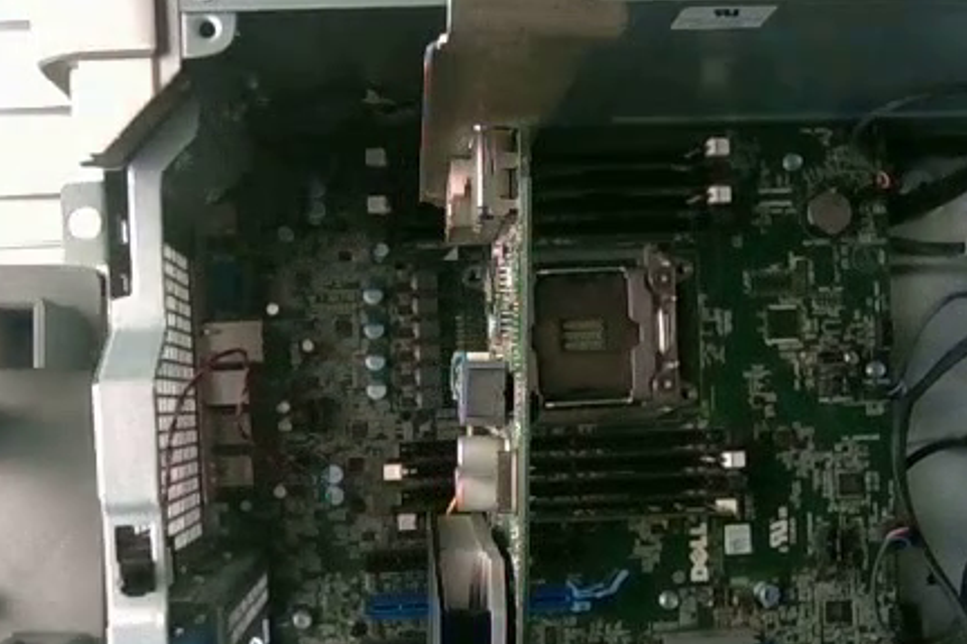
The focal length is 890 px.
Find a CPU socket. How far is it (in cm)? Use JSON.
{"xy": [604, 319], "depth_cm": 39.2}
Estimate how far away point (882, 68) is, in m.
0.33
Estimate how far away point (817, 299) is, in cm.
39.7
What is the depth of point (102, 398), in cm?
24.1
